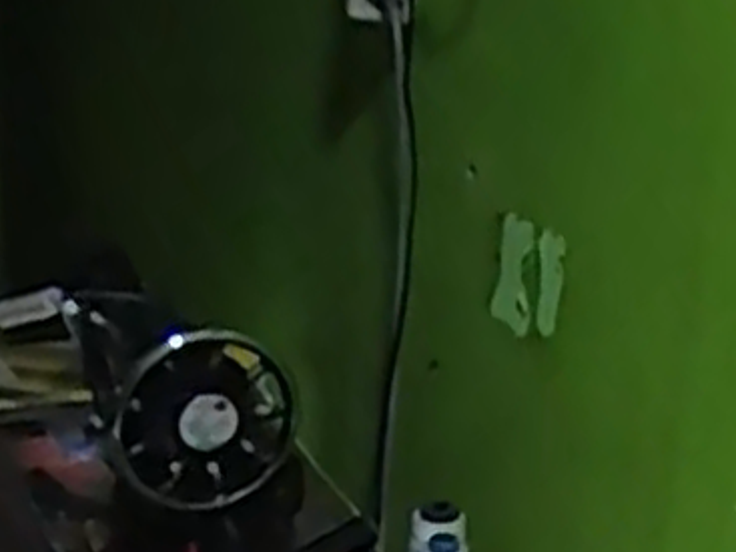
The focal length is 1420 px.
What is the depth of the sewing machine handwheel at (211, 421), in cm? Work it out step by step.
Endpoints: (109, 427), (295, 428)
True size ≈ 13.6 cm
Size in pixels = √((295 - 109)² + (428 - 427)²) = 186 px
Depth = focal length × true size / size in pixels = 1420 × 13.6 / 186 = 103.8 cm
